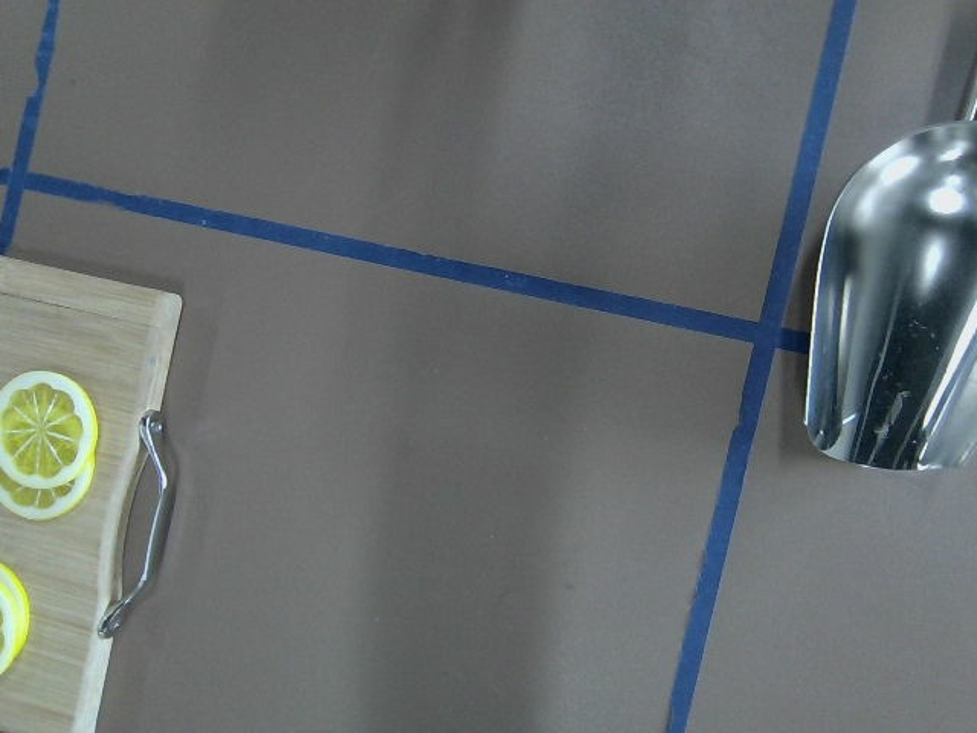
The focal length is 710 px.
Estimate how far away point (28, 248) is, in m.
0.38
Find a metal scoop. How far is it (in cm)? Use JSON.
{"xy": [901, 304], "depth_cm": 30.1}
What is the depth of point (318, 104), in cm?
36.1
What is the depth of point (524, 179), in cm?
34.6
